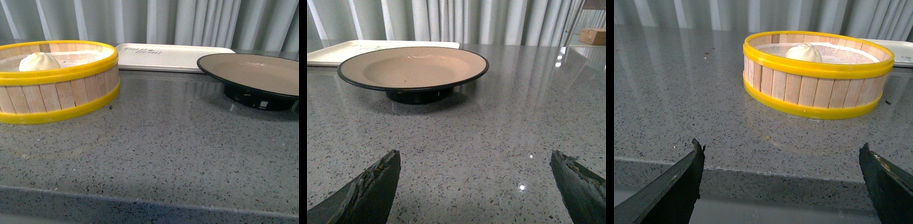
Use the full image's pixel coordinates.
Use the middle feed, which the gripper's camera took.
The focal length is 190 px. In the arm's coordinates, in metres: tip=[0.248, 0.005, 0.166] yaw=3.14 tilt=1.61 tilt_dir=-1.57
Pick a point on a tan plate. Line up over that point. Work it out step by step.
Tan plate: at (412, 67)
Spot straight below the gripper: (470, 219)
Offset right in the image ≈ -0.091 m
Offset up in the image ≈ 0.270 m
Image right, in the arm's axes = (cos(yaw), sin(yaw)) = (cos(3.14), sin(3.14)) = (-1.000, 0.002)
Image up, in the arm's axes = (-sin(yaw), cos(yaw)) = (-0.002, -1.000)
Move = offset right × image right + offset up × image up = -0.091 × (-1.000, 0.002) + 0.270 × (-0.002, -1.000) = (0.090, -0.270) m
New position = tip + move = (0.248, 0.005) + (0.090, -0.270) = (0.338, -0.265) m
Distance to move = √(0.090² + (-0.270)²) = 0.285 m
Lined up already (within 0.02 m)? 0.285 ≥ 0.02, so no
